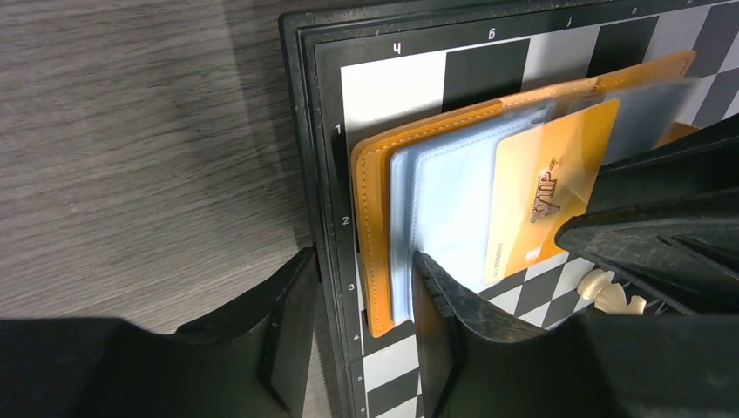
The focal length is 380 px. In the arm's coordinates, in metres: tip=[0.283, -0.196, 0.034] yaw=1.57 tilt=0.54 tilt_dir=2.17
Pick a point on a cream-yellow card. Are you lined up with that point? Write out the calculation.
Cream-yellow card: at (550, 157)
Spot straight below the gripper: (361, 256)
Gap right in the picture ≈ 0.074 m
Gap up in the picture ≈ 0.034 m
Picture right, in the arm's axes = (cos(yaw), sin(yaw)) = (cos(1.57), sin(1.57)) = (0.001, 1.000)
Picture up, in the arm's axes = (-sin(yaw), cos(yaw)) = (-1.000, 0.001)
Move = gap right × picture right + gap up × picture up = 0.074 × (0.001, 1.000) + 0.034 × (-1.000, 0.001) = (-0.034, 0.074) m
New position = tip + move = (0.283, -0.196) + (-0.034, 0.074) = (0.249, -0.122) m
Distance to move = √((-0.034)² + 0.074²) = 0.081 m
Lined up (within 0.02 m)? 0.081 ≥ 0.02, so no
